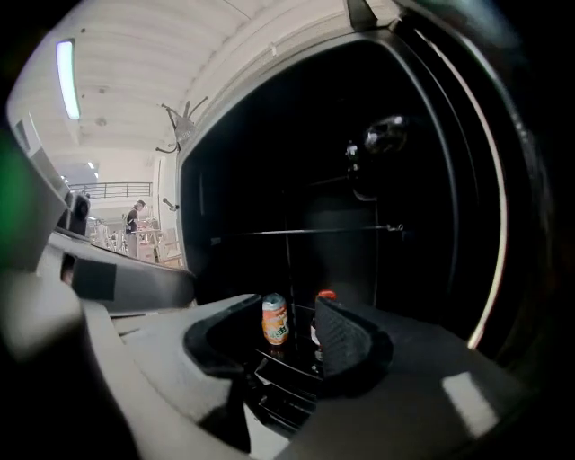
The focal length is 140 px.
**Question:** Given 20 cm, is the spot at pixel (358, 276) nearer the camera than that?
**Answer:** no

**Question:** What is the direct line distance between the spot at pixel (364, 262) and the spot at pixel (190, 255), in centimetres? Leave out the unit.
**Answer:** 41.1

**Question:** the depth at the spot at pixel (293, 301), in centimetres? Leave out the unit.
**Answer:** 47.8

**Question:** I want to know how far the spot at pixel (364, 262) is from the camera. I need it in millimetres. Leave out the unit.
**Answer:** 339

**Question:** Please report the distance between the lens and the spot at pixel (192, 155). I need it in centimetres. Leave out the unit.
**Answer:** 18.8

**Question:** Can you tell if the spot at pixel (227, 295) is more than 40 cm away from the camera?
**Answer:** no

